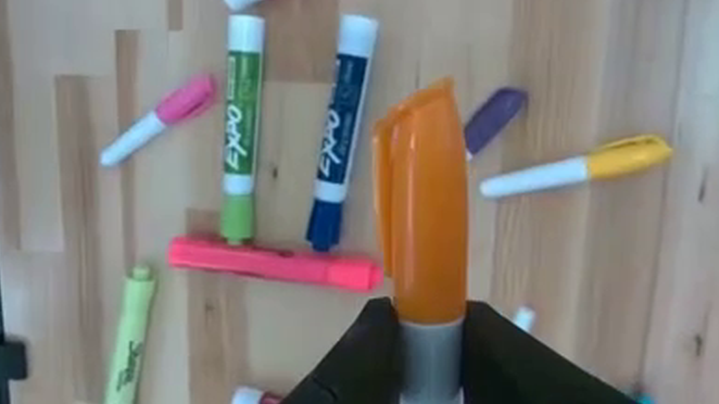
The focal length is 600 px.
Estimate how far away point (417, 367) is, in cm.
9.7
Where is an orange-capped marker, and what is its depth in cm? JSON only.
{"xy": [419, 169], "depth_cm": 9.1}
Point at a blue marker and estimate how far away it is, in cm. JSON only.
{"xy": [358, 28], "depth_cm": 28.8}
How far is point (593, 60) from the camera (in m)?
0.280
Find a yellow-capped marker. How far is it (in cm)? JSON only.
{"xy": [630, 156], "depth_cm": 27.5}
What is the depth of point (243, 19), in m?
0.303
